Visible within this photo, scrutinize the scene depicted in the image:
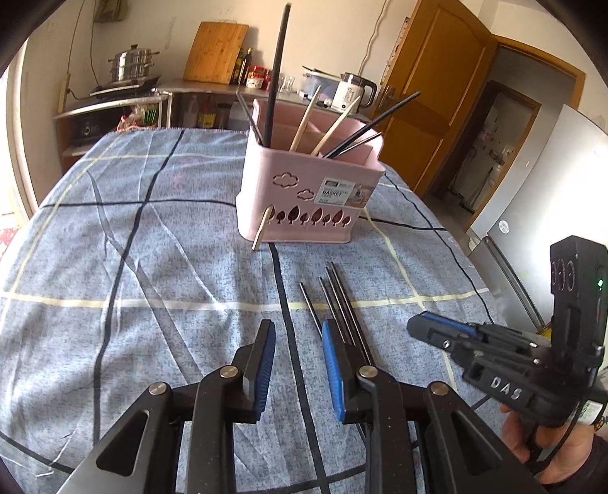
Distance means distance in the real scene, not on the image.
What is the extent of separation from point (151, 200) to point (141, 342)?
0.632 feet

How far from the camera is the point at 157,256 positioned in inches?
8.13

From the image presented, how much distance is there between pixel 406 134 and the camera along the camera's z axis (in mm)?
1405

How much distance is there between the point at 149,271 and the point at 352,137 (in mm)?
231

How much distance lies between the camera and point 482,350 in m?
0.11

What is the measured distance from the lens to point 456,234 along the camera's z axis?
2.31 m

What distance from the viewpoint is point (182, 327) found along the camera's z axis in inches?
6.60

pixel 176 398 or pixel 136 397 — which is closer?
pixel 176 398

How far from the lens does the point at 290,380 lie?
0.17m

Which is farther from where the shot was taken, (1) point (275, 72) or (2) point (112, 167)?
(2) point (112, 167)

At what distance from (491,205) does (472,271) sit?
8.587 ft

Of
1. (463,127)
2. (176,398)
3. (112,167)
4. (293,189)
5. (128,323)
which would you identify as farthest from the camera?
(463,127)

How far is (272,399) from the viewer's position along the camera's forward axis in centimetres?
14.9

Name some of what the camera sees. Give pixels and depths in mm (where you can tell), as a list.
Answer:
- steel pot [132,64]
- cutting board [215,53]
- fridge [543,196]
- wooden door [431,95]: 1187 mm
- pink utensil basket [308,188]: 241 mm
- kettle [356,91]: 1057 mm

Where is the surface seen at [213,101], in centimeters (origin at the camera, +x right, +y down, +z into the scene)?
(-55.3, -91.4, 119.4)

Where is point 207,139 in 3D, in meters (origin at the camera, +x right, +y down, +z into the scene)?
(-0.204, -0.234, 0.441)

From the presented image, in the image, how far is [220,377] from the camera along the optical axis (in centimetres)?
7.1

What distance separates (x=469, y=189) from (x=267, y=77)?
342.8 cm
